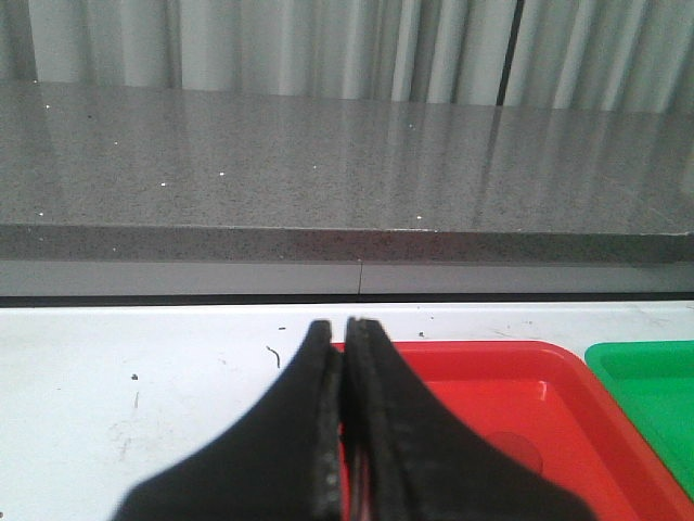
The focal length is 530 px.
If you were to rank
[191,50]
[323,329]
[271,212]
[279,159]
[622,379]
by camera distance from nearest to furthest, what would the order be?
[323,329] → [622,379] → [271,212] → [279,159] → [191,50]

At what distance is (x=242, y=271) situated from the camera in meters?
0.581

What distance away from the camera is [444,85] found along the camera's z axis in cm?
118.9

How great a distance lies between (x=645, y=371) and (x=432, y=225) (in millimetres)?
253

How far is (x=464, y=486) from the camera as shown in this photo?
63 millimetres

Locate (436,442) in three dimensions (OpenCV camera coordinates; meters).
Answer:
(0.012, 0.028, 0.072)

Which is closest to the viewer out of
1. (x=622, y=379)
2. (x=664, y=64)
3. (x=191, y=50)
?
(x=622, y=379)

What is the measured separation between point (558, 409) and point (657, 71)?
3.576 ft

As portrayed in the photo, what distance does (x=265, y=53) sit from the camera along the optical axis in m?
1.116

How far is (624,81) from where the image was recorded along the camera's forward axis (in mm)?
1246

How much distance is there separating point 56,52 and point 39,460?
901mm

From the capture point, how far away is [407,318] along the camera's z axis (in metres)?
0.598

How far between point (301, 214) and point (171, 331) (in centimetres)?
18.3

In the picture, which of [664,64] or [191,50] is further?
[664,64]

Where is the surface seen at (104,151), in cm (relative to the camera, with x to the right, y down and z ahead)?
(-33.2, -11.6, 73.1)

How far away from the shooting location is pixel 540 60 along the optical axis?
119.3 cm

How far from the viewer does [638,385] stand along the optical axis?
51.3 cm

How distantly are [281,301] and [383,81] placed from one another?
0.732m

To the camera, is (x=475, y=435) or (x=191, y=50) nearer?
(x=475, y=435)

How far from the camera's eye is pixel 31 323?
0.540 m

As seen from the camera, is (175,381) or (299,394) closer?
(299,394)

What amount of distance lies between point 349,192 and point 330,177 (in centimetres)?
5.5

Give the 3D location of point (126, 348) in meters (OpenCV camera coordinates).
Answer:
(-0.213, 0.108, 0.515)
